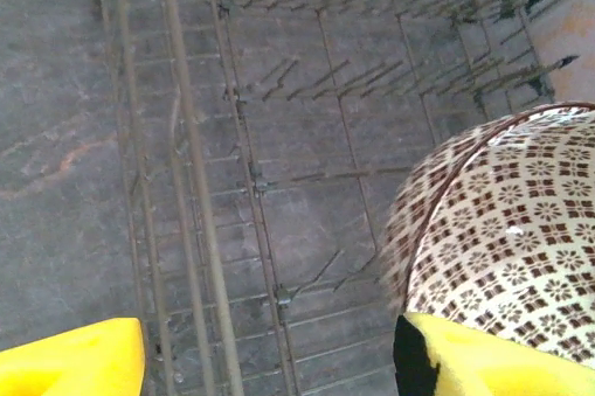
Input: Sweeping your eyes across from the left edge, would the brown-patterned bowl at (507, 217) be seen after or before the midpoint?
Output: after
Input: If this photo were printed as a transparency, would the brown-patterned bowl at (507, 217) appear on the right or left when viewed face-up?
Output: right
